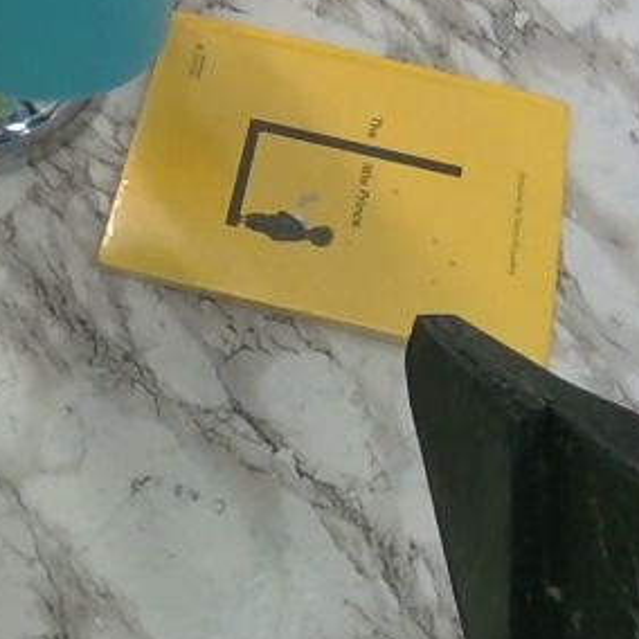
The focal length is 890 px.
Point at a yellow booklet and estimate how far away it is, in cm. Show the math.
Location: (307, 178)
Endpoints: (136, 138), (559, 237)
Span in the image = √((559 - 136)² + (237 - 138)²) = 434 px
Real span ≈ 21.4 cm
Depth = focal length · real span / span in the image = 890 · 21.4 / 434 = 43.9 cm
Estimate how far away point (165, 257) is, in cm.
42.1
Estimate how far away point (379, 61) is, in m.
0.467
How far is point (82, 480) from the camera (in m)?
0.390
